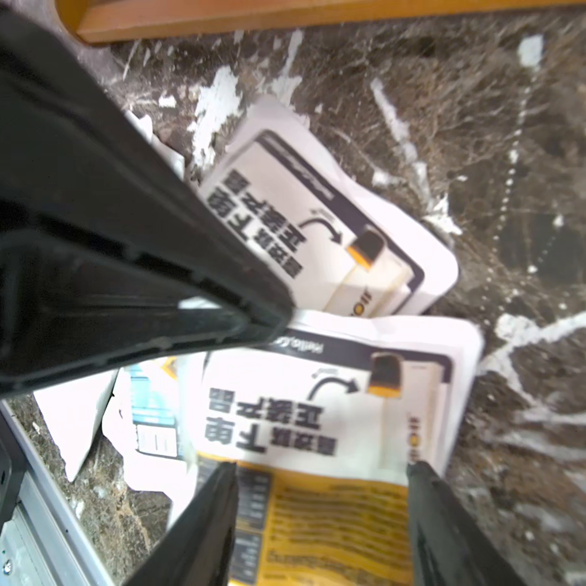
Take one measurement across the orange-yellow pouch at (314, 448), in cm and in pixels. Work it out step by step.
Physical size ≈ 8.5 cm
Edge pixels: (195, 448), (452, 448)
Apparent size = 452 - 195 = 257 px
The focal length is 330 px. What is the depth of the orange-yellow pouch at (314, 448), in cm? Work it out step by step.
Depth = focal length * physical size / apparent size = 330 * 8.5 / 257 = 10.9 cm
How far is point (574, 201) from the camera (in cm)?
10.3
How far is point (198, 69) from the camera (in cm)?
20.7
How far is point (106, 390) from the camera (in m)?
0.203
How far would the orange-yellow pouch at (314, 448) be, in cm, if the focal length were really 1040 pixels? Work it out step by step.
Depth = focal length * physical size / apparent size = 1040 * 8.5 / 257 = 34.4 cm
